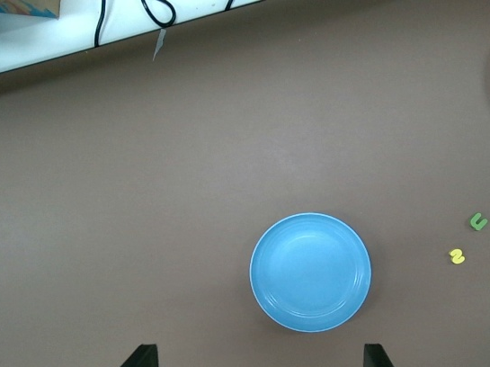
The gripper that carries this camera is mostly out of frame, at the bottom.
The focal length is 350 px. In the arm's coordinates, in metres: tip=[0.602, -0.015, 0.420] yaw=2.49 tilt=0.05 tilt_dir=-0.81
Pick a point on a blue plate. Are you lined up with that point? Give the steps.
Blue plate: pixel (310, 269)
Going straight down, the gripper lands at: (290, 236)
Error right in the image ≈ 0.032 m
Error up in the image ≈ -0.056 m
Image right, in the arm's axes = (cos(yaw), sin(yaw)) = (cos(2.49), sin(2.49)) = (-0.795, 0.606)
Image up, in the arm's axes = (-sin(yaw), cos(yaw)) = (-0.606, -0.795)
Move = error right × image right + error up × image up = 0.032 × (-0.795, 0.606) + (-0.056) × (-0.606, -0.795) = (0.008, 0.064) m
Goal = tip + move = (0.602, -0.015) + (0.008, 0.064) = (0.610, 0.049) m
Distance to move = √(0.008² + 0.064²) = 0.064 m
Lined up (within 0.02 m)? 0.064 ≥ 0.02, so no
